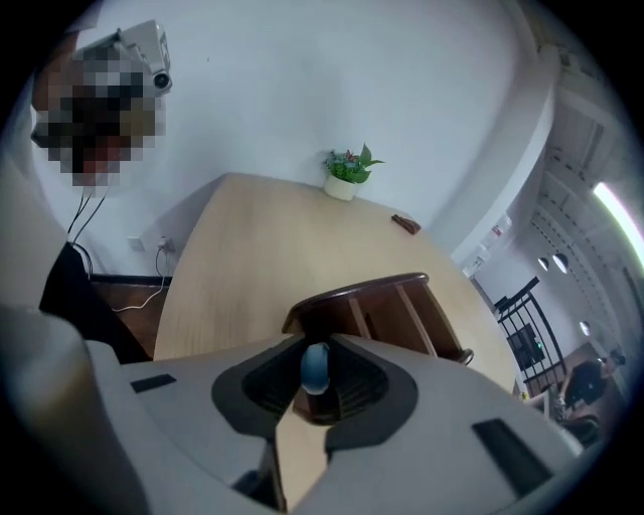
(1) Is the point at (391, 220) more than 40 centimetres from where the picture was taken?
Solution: Yes.
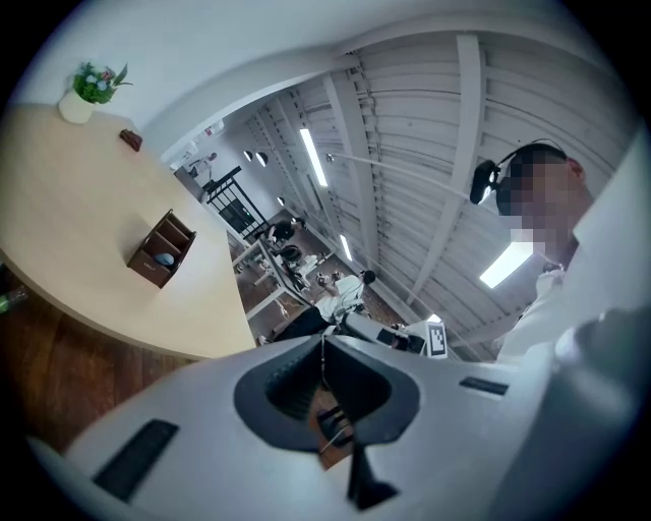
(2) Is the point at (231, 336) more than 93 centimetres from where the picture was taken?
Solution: No.
